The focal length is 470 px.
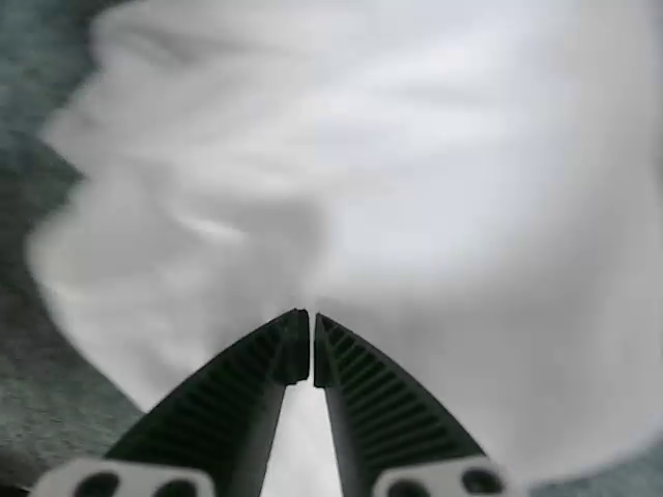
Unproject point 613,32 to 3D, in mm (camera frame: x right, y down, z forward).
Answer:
(67, -54, 116)

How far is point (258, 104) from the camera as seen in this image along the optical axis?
0.130m

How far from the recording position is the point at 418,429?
0.089 metres

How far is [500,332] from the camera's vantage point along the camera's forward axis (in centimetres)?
15.6

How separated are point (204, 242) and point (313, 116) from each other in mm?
55

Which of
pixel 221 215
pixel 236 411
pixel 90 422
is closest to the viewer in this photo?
pixel 236 411

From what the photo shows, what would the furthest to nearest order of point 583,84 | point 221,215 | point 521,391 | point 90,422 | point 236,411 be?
point 90,422 → point 521,391 → point 221,215 → point 583,84 → point 236,411

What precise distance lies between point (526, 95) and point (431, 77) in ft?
0.084

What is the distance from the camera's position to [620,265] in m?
0.147

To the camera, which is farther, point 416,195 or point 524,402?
point 524,402

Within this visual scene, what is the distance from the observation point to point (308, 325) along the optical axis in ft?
0.424

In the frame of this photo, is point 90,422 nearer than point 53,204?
No

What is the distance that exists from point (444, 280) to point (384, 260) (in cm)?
2.1

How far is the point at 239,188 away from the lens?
142 millimetres

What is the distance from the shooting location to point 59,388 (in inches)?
7.54

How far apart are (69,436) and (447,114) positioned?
207mm

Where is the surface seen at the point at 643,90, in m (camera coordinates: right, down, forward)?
(0.079, -0.041, 0.122)

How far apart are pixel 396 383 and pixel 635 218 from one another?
0.093 meters

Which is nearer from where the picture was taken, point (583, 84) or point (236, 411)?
point (236, 411)

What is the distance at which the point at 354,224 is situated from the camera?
14.5 cm

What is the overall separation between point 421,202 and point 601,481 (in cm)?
15.6

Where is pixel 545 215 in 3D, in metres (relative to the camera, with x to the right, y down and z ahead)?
(0.061, -0.010, 0.140)

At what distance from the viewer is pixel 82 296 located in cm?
16.6
